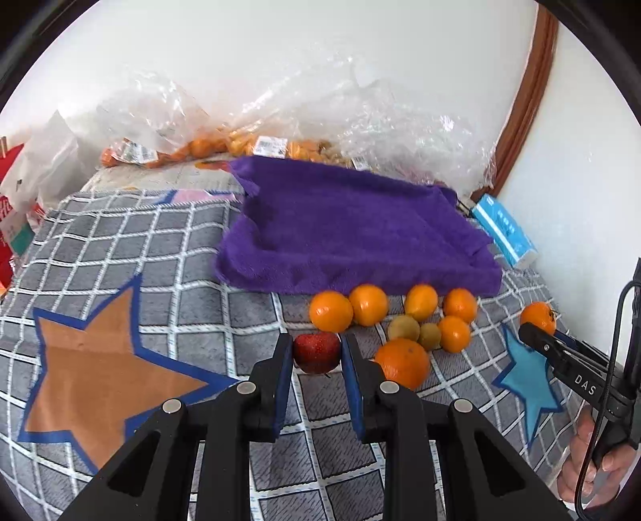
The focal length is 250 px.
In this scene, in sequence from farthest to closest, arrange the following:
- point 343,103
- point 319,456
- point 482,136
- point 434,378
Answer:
1. point 482,136
2. point 343,103
3. point 434,378
4. point 319,456

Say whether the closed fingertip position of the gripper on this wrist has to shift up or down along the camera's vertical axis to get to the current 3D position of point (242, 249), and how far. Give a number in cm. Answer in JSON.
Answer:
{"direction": "up", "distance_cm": 5.6}

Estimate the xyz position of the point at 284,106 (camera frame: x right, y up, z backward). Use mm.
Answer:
(-54, 294, -346)

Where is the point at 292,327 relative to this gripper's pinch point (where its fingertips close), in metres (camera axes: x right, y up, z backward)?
(-0.018, -0.002, -0.051)

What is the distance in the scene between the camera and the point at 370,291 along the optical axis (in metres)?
0.193

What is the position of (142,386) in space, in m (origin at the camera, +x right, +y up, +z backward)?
(-0.112, -0.070, -0.118)

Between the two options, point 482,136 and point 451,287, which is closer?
point 451,287

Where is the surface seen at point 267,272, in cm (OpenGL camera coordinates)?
(-3.7, 0.4, -18.4)

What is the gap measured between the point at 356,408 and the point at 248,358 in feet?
0.345

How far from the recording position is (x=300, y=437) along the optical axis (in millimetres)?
125

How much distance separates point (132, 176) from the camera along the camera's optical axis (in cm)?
27.1

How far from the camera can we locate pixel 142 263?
18.4 cm

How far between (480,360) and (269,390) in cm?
22.6

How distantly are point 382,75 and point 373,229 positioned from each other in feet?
1.227

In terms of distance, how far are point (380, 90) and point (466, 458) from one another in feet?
1.860

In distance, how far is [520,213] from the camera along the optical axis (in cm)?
50.9

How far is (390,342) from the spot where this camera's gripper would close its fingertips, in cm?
6.8

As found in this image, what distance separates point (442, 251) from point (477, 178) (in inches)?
14.03

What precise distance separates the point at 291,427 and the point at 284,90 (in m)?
0.451

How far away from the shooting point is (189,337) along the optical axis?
0.153 metres

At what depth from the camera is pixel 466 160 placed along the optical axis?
0.461 m

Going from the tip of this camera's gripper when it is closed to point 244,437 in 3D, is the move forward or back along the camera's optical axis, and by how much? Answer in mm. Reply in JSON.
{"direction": "back", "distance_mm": 73}

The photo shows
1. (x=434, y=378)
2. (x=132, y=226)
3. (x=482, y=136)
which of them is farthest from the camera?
(x=482, y=136)

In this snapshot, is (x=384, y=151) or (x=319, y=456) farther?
(x=384, y=151)

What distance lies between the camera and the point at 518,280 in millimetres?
324

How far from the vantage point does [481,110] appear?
0.431 m
